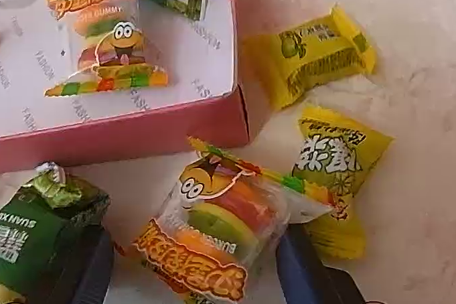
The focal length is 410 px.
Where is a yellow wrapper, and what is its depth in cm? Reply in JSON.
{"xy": [327, 48], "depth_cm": 14.3}
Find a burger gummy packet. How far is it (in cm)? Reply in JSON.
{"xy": [96, 6], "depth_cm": 16.4}
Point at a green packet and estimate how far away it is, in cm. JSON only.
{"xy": [14, 251], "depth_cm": 10.6}
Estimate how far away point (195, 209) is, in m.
0.112
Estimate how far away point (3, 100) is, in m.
0.186
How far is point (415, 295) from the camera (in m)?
0.108
